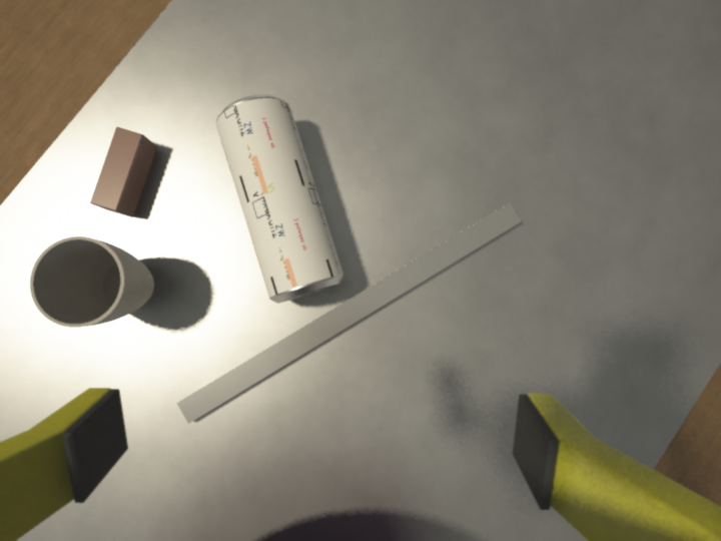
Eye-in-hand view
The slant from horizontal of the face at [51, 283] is 87°.
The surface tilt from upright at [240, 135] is 67°.
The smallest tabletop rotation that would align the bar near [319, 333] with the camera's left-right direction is 31°.
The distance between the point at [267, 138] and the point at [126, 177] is 4.2 in.
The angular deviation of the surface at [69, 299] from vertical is 7°.
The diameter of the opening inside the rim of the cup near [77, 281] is 2.0 in.
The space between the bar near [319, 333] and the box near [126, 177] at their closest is 5.3 in.
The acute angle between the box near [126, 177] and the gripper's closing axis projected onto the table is 74°.
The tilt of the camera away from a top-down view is 5°.
